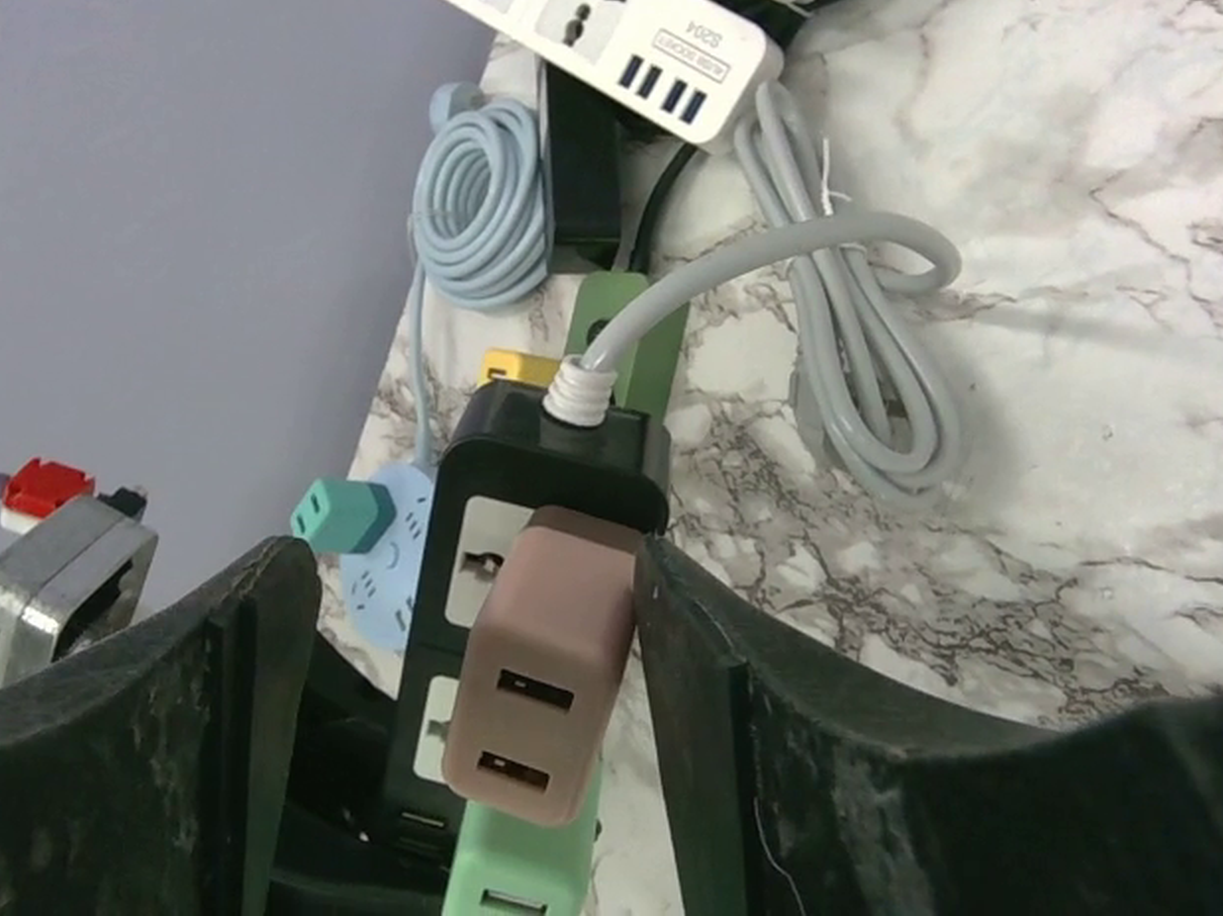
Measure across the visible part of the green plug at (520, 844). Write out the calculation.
True size ~ 2.6 cm
Edges: (458, 844), (592, 844)
Size in pixels = 592 - 458 = 134 px
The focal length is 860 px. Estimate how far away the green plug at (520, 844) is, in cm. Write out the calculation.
Distance from the camera = focal length * true size / size in pixels = 860 * 2.6 / 134 = 16.7 cm
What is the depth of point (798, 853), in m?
0.066
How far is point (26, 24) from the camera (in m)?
0.438
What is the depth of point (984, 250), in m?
0.304
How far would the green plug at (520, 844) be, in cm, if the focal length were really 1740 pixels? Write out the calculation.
Distance from the camera = focal length * true size / size in pixels = 1740 * 2.6 / 134 = 33.8 cm
